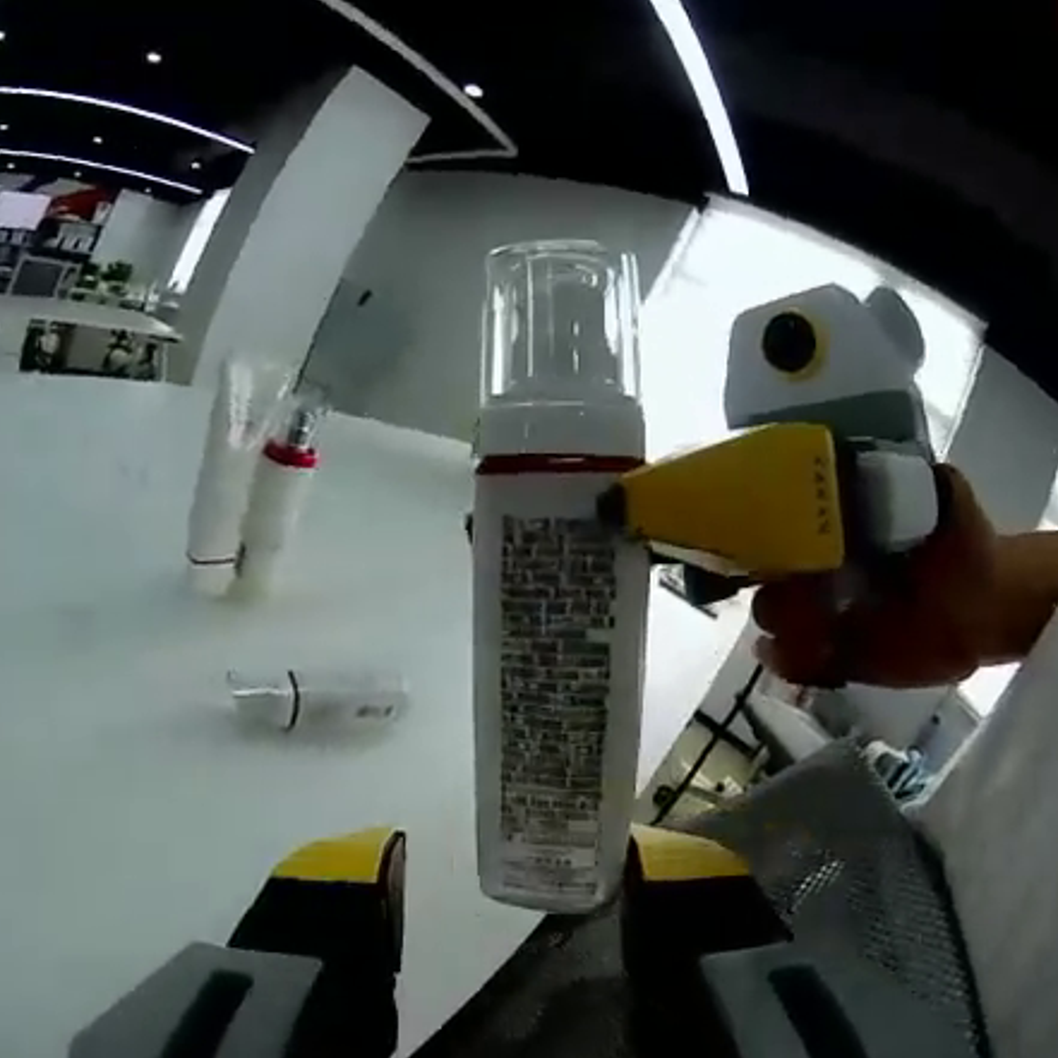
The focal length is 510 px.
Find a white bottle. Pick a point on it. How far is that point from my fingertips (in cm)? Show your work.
Where the fingertips would meet: at (494, 793), depth: about 12.4 cm
White bottle: at (562, 591), depth: about 7.4 cm
Forward = object depth - fingertip depth = 7.4 - 12.4 = -5.0 cm
Right of the fingertips: about 1.1 cm
Down from the fingertips: about -5.1 cm
Distance = sqrt(forward^2 + right^2 + down^2) = sqrt((-5.0)^2 + 1.1^2 + (-5.1)^2) = 7.2 cm
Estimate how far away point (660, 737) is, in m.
0.48
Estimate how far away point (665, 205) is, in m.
2.18
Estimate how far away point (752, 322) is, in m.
0.15
